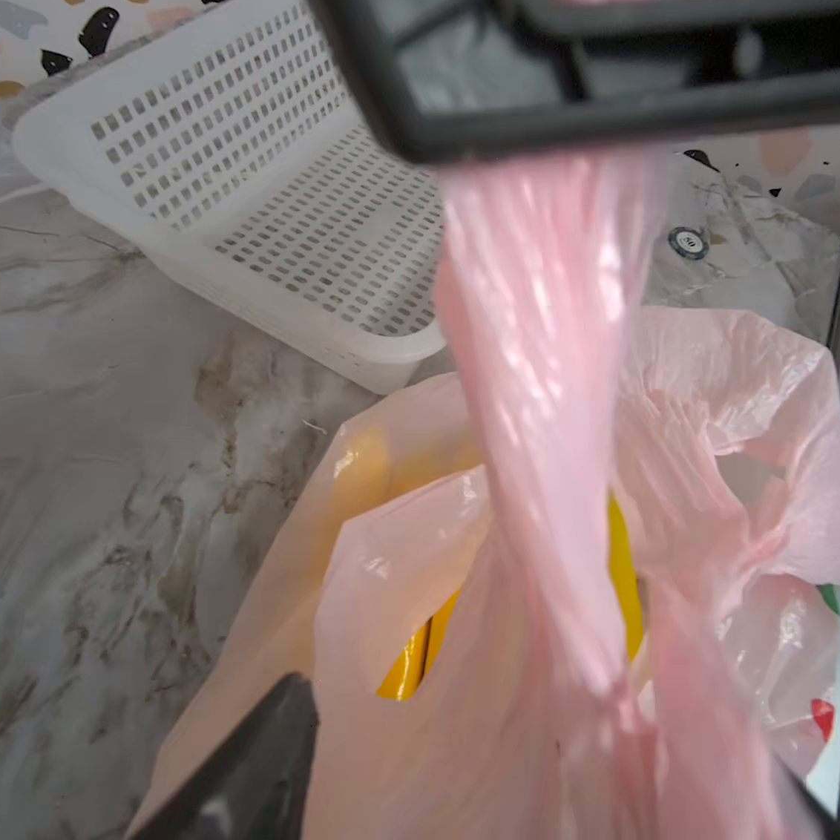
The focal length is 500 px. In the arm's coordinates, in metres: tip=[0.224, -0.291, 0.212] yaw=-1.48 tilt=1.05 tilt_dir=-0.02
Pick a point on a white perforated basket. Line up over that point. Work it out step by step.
White perforated basket: at (205, 145)
Going straight down, the gripper lands at: (419, 734)
Gap right in the image ~ -0.185 m
Gap up in the image ~ 0.338 m
Image right, in the arm's axes = (cos(yaw), sin(yaw)) = (cos(-1.48), sin(-1.48)) = (0.091, -0.996)
Image up, in the arm's axes = (-sin(yaw), cos(yaw)) = (0.996, 0.091)
Move = gap right * image right + gap up * image up = -0.185 * (0.091, -0.996) + 0.338 * (0.996, 0.091) = (0.320, 0.215) m
Target = tip + move = (0.224, -0.291) + (0.320, 0.215) = (0.544, -0.076) m
Length of the move = sqrt(0.320**2 + 0.215**2) = 0.386 m
Lined up before the move (within 0.02 m)? 0.386 >= 0.02, so no
